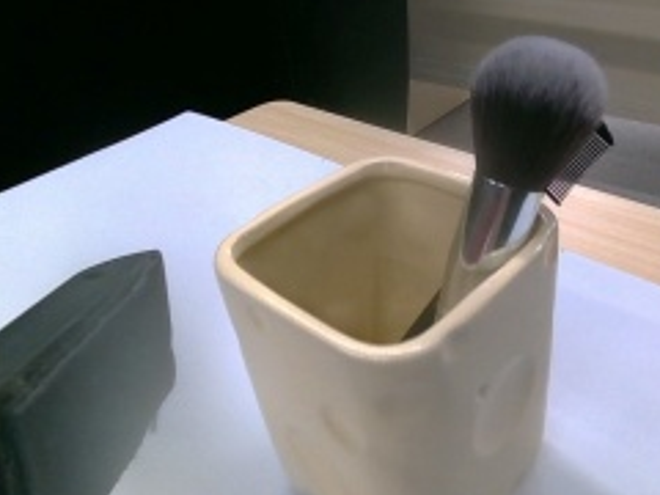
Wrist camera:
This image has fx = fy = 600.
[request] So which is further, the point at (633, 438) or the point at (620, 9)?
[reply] The point at (620, 9).
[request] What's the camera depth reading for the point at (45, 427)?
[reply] 66 mm.
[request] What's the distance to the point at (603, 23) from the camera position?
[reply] 1261 mm.
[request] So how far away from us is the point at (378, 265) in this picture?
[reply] 231 mm.
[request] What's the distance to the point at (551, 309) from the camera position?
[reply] 176 mm.
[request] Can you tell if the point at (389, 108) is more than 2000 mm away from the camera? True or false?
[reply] False.
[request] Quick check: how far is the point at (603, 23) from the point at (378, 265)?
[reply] 1293 mm.
